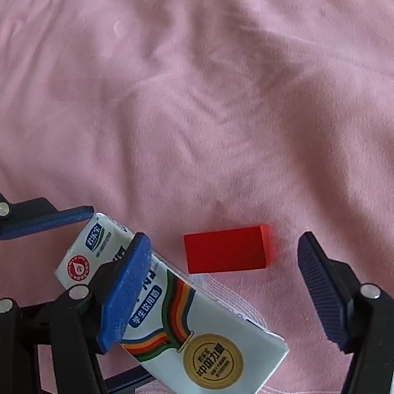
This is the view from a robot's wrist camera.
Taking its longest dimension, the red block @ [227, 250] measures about 4.0 centimeters.
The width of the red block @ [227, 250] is 2.0 centimeters.
